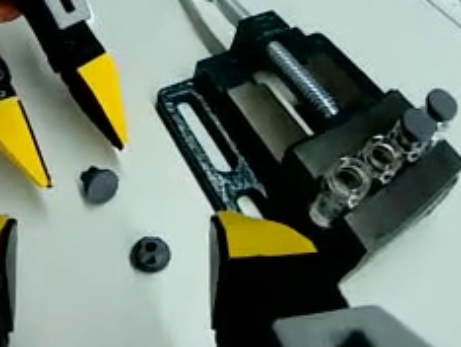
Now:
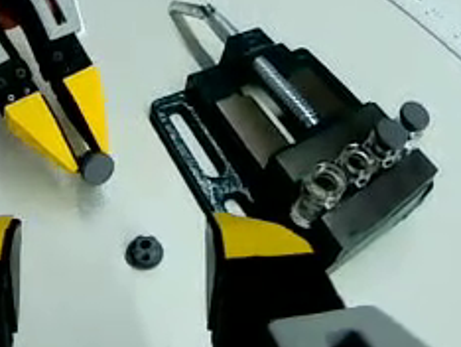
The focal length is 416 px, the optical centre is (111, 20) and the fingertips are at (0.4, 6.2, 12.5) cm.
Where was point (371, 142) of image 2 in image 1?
[396, 134]
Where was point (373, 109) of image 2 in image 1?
[396, 98]
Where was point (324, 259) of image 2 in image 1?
[346, 262]
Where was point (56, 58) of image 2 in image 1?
[68, 46]
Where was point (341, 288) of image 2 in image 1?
[349, 288]
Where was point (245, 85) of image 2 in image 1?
[258, 72]
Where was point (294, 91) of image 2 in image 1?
[311, 79]
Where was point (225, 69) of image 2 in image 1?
[237, 56]
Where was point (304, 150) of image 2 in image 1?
[323, 143]
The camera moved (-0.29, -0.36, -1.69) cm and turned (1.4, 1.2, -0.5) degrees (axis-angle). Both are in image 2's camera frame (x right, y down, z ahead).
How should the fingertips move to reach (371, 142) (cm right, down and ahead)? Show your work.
Same point in image 1: (396, 134)
Lens distortion: too large to triangulate
Depth ≈ 17.3 cm
Right of the camera ≈ 13.0 cm
Down from the camera ≈ 6.1 cm
From the fingertips = (right, down, depth) - fingertips = (13.0, 6.1, 17.3) - (0.4, 6.2, 12.5) = (12.6, -0.1, 4.8) cm
Between the fingers? no
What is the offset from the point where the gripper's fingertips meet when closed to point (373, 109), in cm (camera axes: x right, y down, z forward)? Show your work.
Same point in image 1: (396, 98)
Lens distortion: too large to triangulate
Depth ≈ 20.1 cm
Right of the camera ≈ 15.0 cm
Down from the camera ≈ 5.1 cm
From the fingertips = (right, down, depth) - fingertips = (15.0, 5.1, 20.1) - (0.4, 6.2, 12.5) = (14.6, -1.1, 7.6) cm
Between the fingers? no
